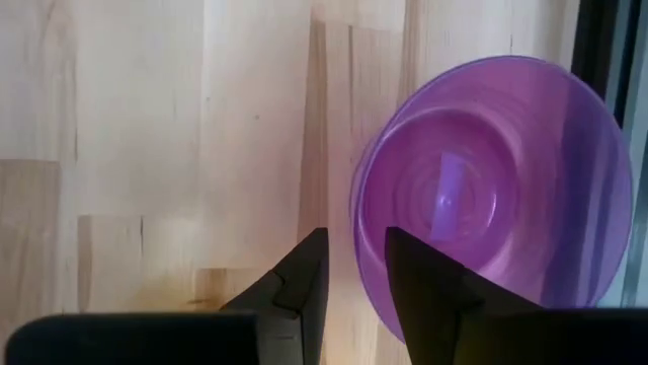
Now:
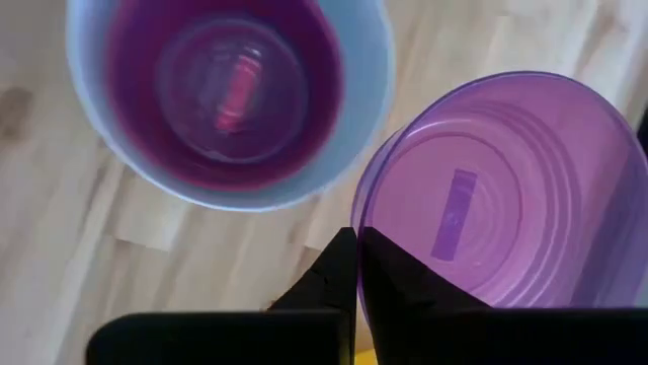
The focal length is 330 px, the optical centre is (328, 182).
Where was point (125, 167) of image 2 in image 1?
out of view
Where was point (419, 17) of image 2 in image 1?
out of view
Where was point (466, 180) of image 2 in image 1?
moved
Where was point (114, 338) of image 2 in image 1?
on the gripper
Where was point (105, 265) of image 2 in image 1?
out of view
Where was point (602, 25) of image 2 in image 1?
out of view
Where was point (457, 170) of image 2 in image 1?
moved
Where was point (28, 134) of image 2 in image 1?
out of view
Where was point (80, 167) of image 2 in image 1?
out of view
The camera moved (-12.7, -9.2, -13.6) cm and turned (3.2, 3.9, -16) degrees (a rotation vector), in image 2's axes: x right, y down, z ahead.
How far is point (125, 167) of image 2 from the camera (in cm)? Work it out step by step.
Match in image 1: out of view, so can't triangulate
Depth ~ 21.4 cm
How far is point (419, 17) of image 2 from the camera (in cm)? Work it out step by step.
Match in image 1: out of view, so can't triangulate
Depth ~ 25.2 cm
